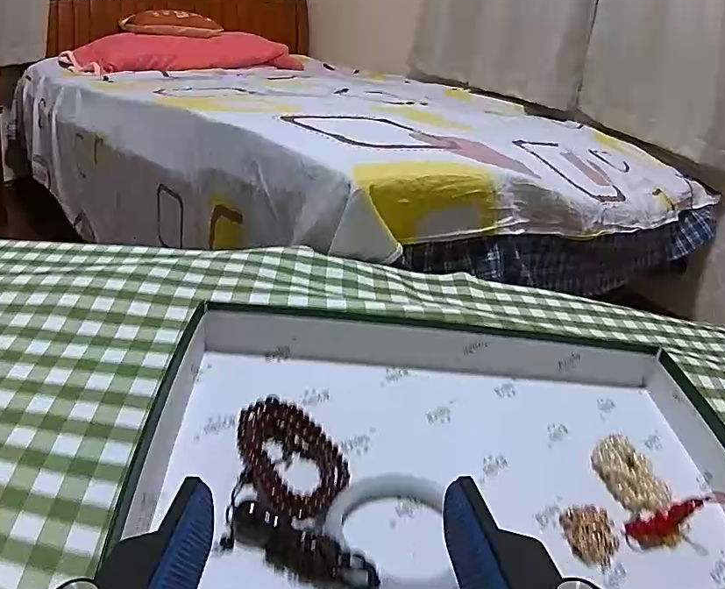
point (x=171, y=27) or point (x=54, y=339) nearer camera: Point (x=54, y=339)
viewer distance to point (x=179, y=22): 6 ft
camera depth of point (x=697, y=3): 4 ft
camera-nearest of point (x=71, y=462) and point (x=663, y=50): Point (x=71, y=462)
